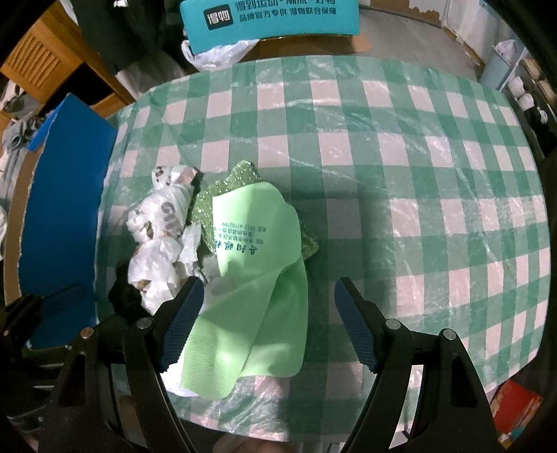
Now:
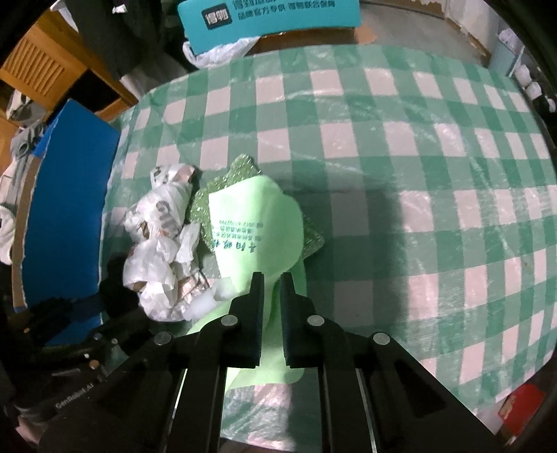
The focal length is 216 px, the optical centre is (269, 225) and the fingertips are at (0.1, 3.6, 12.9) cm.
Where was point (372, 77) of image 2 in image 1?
[369, 89]
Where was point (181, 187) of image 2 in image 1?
[185, 189]
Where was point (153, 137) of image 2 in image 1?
[153, 137]
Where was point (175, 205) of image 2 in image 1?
[180, 207]
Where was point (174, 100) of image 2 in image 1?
[174, 101]
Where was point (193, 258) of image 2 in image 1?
[197, 258]
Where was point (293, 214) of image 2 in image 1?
[292, 219]
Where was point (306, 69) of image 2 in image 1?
[307, 78]
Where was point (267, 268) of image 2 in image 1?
[267, 270]
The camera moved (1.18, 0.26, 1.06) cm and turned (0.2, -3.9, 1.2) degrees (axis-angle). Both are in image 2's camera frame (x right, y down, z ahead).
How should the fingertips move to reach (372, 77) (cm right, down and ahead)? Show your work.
Same point in image 1: (369, 89)
Lens distortion: too large to triangulate
Depth ≈ 16.6 cm
Right of the camera ≈ 10.7 cm
Down from the camera ≈ -15.4 cm
From the fingertips = (right, down, depth) - fingertips = (10.7, -15.4, 16.6) - (0.1, 3.6, 12.9) = (10.6, -19.0, 3.7) cm
Between the fingers? no
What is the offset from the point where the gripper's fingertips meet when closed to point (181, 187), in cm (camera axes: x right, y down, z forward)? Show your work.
Same point in image 1: (185, 189)
Lens distortion: small
Without the rotation = (185, 189) rotated by (-0.2, 3.9, -1.2) degrees = (201, 192)
Parallax in x = 201 - 181 = 20 px
Pixels from centre = 201 - 269 = -68 px
Depth = (focal length × move right - pixels from centre × move ahead) / parallax = (216 × 1.18 - (-68) × 1.06) / 20 = (254.88 - (-72.08)) / 20 = 326.96 / 20 = 16.3 cm
Right of the camera ≈ -7.2 cm
Down from the camera ≈ -3.1 cm
From the fingertips = (right, down, depth) - fingertips = (-7.2, -3.1, 16.3) - (0.1, 3.6, 12.9) = (-7.3, -6.7, 3.4) cm
Between the fingers? no
